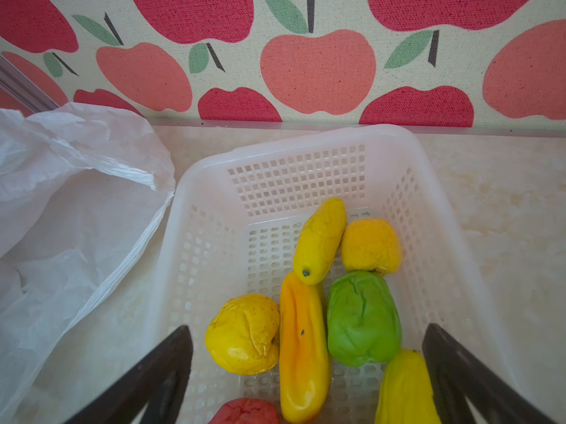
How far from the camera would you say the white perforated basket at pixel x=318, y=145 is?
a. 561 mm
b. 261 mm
b
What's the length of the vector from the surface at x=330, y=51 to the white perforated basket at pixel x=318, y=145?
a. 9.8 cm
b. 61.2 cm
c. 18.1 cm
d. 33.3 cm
c
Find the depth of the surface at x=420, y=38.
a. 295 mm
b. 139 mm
a
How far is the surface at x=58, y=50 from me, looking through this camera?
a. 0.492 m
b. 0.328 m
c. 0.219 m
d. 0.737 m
a
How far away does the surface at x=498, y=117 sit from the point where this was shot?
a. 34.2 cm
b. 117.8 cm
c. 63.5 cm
a
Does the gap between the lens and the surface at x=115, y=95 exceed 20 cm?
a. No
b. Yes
b
